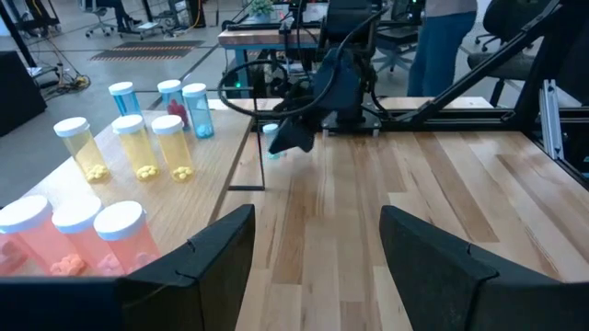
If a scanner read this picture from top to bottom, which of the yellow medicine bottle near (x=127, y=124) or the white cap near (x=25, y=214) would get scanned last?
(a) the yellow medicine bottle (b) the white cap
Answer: (b) the white cap
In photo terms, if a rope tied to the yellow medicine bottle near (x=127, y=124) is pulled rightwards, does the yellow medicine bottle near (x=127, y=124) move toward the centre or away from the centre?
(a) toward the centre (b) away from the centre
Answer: (a) toward the centre
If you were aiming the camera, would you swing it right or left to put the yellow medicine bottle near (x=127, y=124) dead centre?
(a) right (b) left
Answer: (b) left
